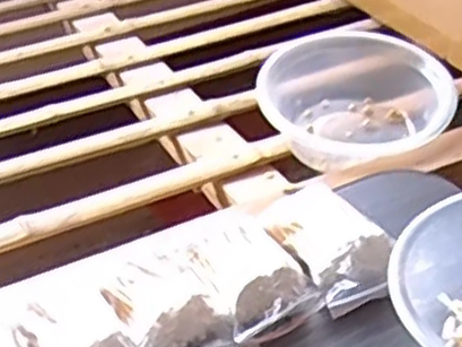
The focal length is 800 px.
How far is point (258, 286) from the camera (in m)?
0.495
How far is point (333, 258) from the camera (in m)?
0.502
